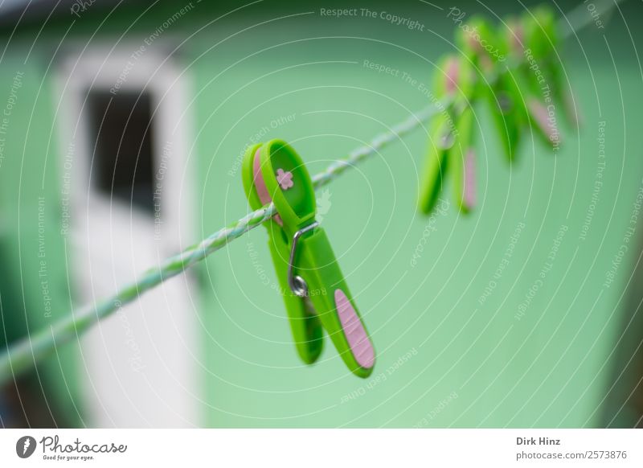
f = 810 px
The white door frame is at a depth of 404 cm.
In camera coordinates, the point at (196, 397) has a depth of 437 cm.
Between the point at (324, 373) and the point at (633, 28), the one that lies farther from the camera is the point at (324, 373).
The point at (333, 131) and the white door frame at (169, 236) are 103 cm apart.
